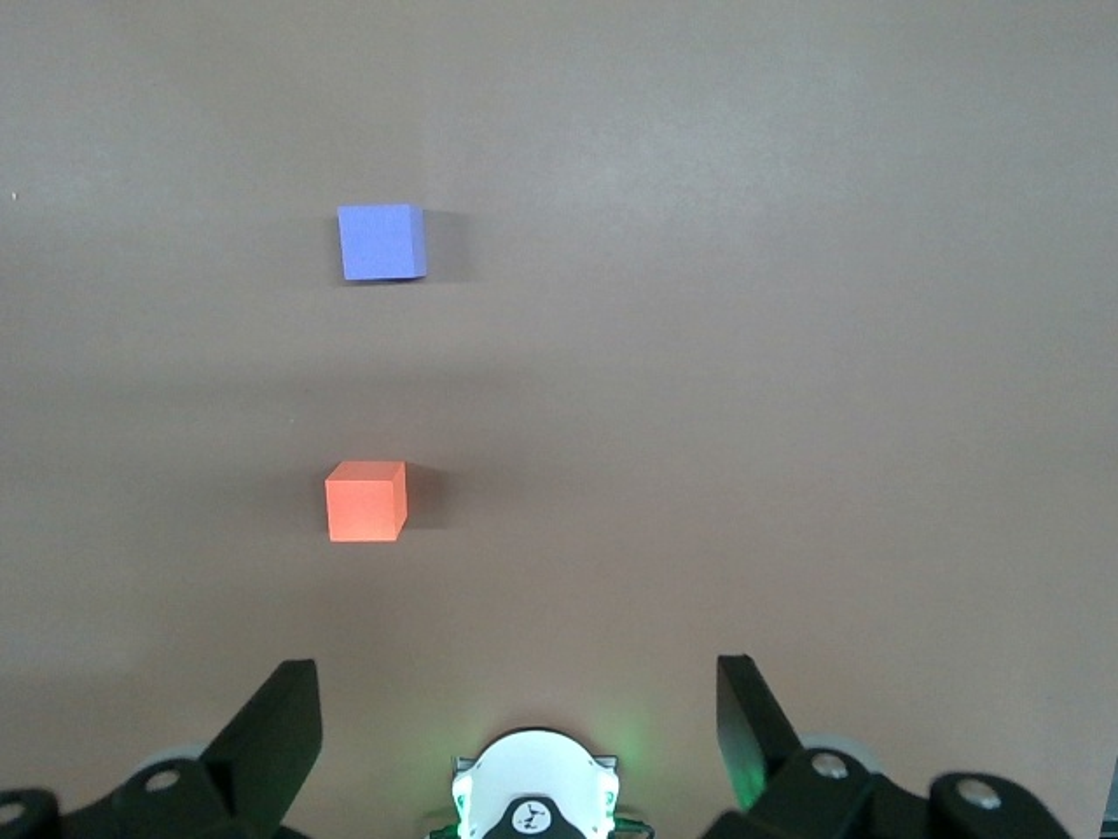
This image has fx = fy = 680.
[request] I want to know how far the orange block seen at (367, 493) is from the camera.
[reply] 62.3 centimetres
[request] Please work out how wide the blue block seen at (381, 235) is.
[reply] 7.0 centimetres
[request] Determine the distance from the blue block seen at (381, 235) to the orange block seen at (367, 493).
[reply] 23.2 centimetres
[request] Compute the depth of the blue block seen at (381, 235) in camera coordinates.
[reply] 56.6 centimetres
